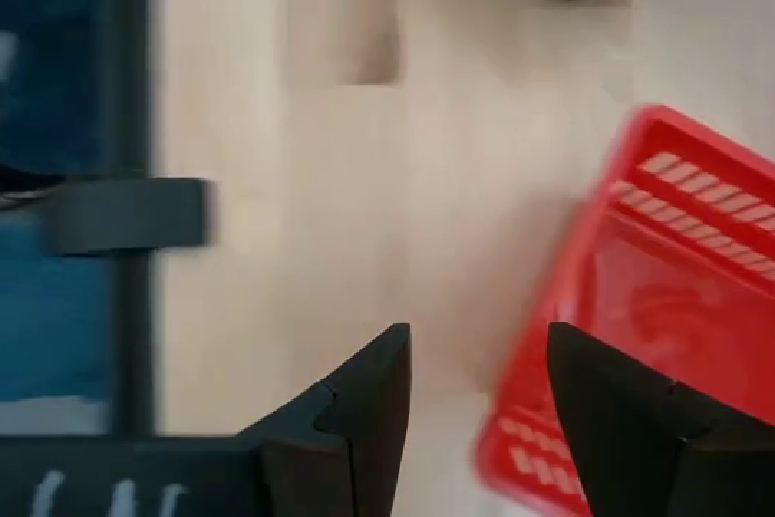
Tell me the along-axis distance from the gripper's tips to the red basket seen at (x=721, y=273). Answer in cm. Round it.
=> 8 cm.
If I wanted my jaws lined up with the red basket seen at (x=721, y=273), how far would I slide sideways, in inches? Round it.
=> 4 in to the right.
